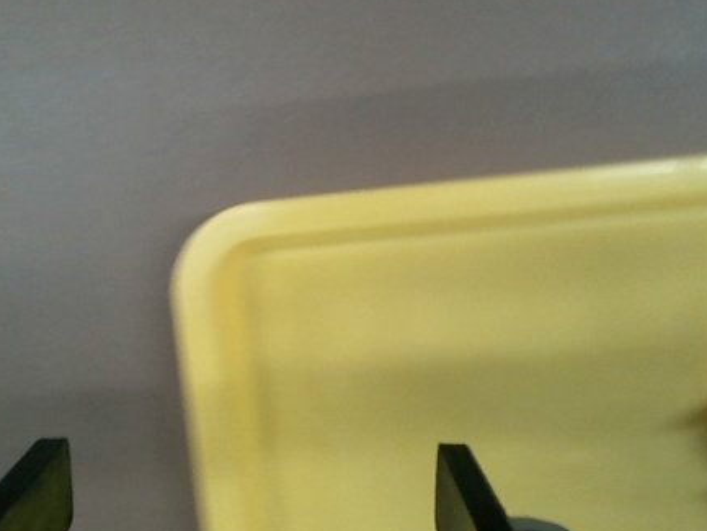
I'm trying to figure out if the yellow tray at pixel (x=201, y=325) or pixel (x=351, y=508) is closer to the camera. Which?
the yellow tray at pixel (x=201, y=325)
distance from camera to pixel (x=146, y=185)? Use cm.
about 27.4 centimetres
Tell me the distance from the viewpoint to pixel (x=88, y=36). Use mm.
about 262 millimetres
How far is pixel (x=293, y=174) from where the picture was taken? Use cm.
about 27.5 centimetres
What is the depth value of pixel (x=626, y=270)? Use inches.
about 11.3 inches
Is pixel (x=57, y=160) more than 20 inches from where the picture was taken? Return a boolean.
false
